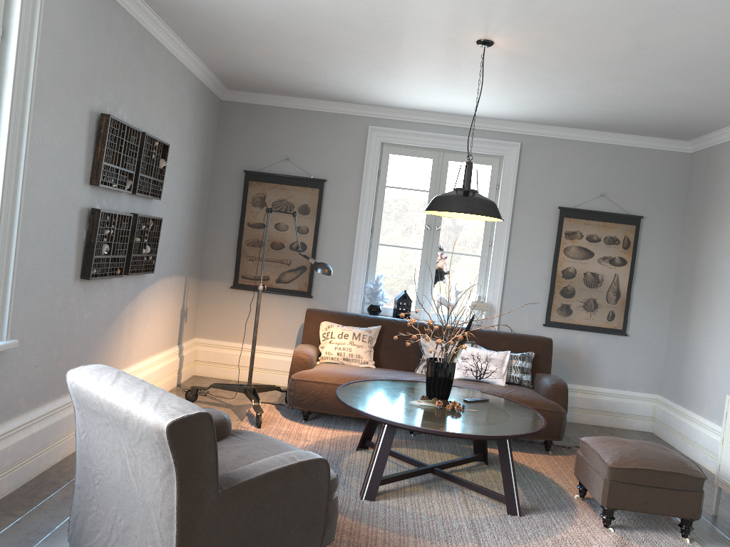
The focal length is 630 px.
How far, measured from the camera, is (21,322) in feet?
10.1

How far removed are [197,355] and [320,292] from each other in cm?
133

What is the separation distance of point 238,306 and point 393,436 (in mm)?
2929

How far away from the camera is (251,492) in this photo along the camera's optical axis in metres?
2.26

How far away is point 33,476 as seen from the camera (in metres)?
3.29

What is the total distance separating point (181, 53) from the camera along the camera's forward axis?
4743 mm

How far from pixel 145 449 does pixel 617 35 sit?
3189mm

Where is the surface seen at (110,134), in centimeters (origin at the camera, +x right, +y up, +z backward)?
(-147, 78, -365)

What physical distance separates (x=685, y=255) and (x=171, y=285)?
4589 mm

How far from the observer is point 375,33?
12.9ft

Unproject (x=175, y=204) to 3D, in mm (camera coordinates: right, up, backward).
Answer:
(-1531, 523, -5113)

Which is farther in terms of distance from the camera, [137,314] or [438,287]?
[438,287]

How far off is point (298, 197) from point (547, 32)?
2996mm

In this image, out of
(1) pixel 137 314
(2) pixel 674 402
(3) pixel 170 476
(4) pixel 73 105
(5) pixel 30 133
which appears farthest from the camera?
(2) pixel 674 402

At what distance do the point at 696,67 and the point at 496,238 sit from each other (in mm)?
2436

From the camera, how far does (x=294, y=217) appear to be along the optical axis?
4.79 metres

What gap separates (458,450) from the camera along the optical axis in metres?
4.61

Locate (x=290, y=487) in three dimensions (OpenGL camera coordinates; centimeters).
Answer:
(-28, -83, -239)

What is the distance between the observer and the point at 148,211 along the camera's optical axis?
4.55 meters

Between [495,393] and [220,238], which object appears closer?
[495,393]

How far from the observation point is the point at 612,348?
599 cm

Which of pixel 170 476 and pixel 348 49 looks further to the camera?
pixel 348 49

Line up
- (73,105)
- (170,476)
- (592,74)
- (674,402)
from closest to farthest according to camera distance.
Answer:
(170,476)
(73,105)
(592,74)
(674,402)
